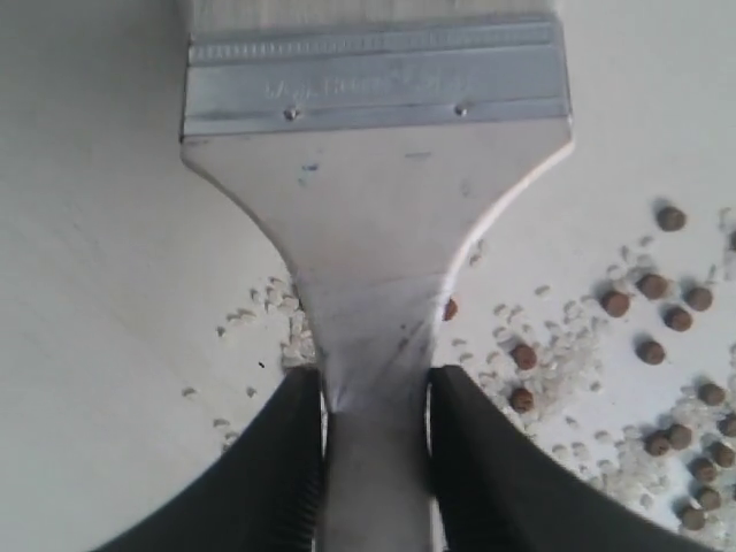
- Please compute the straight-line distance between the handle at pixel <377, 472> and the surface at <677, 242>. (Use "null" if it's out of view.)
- 126 mm
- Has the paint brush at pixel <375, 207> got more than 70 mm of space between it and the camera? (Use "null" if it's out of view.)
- yes
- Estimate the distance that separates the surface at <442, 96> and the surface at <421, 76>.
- 6 mm
